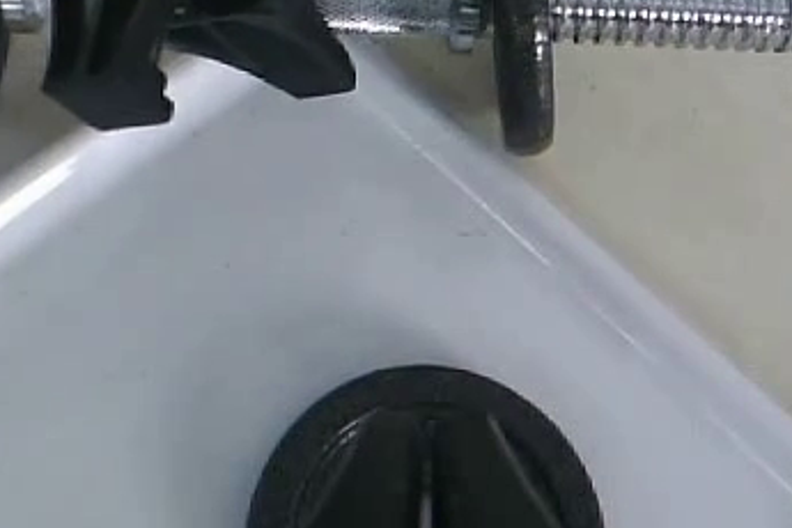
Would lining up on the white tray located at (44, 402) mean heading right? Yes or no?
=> no
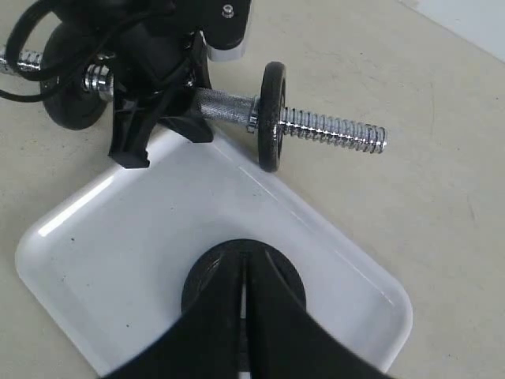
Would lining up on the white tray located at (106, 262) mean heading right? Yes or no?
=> no
